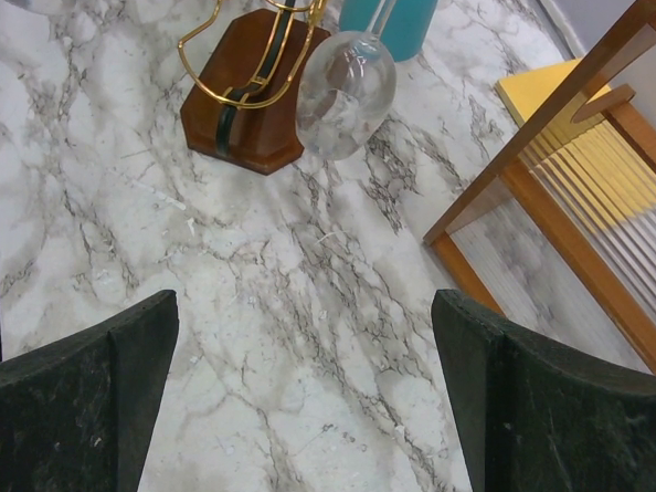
Query: Check: the spot at (x=410, y=337) nearer than 230 mm to camera?
Result: no
Query: depth of the spot at (x=452, y=362) relative to the spot at (x=500, y=354), how much more
I need it in mm. No need to be exact.
Result: 34 mm
Query: How far away does the spot at (x=328, y=139) sit from the point where this was shot? I need it in mm. No need to be exact.
Result: 320 mm
Query: In three-dimensional space, how far apart are the spot at (x=113, y=137) and the spot at (x=500, y=354)? I need it in mm. No need to be exact.
Result: 462 mm
Query: How far does the camera sit from the spot at (x=113, y=279)? I need it in mm. No need to be exact.
Result: 399 mm
Query: Straight-line distance, the spot at (x=328, y=139) to the spot at (x=410, y=337)? I need it in mm. No need to be exact.
Result: 209 mm
